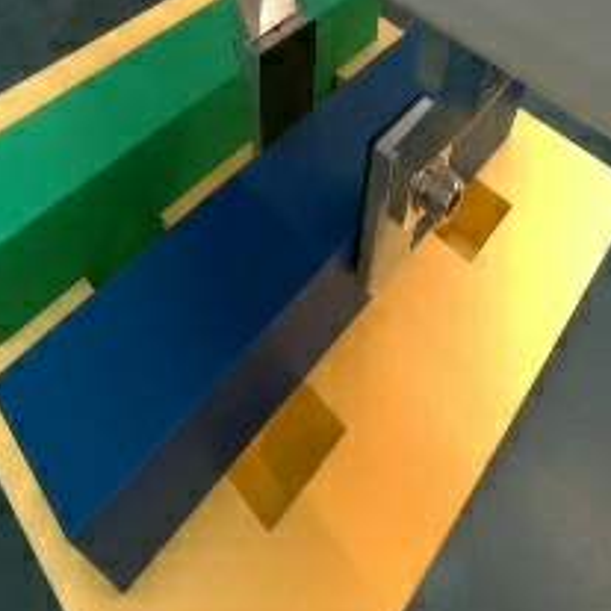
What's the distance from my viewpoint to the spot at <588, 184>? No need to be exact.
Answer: Estimated at 8 in.
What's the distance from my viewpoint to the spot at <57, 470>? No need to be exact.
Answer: Estimated at 4 in.
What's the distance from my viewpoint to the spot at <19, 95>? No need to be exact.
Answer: Estimated at 8 in.
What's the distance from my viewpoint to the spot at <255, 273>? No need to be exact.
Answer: Estimated at 5 in.
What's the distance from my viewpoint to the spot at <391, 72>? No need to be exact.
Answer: Estimated at 6 in.
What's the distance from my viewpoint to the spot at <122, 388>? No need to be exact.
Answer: Estimated at 4 in.
